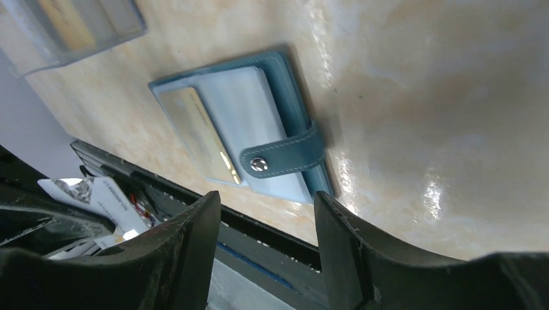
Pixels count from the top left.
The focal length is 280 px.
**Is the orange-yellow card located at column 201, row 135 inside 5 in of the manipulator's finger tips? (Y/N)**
Y

